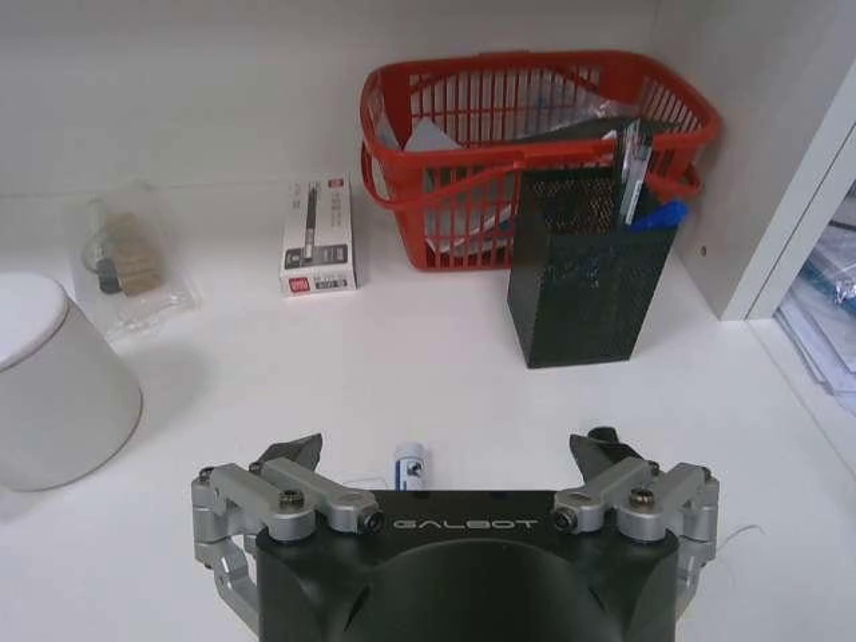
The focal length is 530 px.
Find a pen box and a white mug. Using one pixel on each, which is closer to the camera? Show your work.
Pen box: pixel (318, 240), depth ≈ 42.8 cm
White mug: pixel (54, 381), depth ≈ 27.1 cm
Depths: 27.1 < 42.8
Answer: white mug
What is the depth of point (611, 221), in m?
0.331
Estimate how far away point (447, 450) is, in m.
0.314
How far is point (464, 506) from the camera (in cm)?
13.4
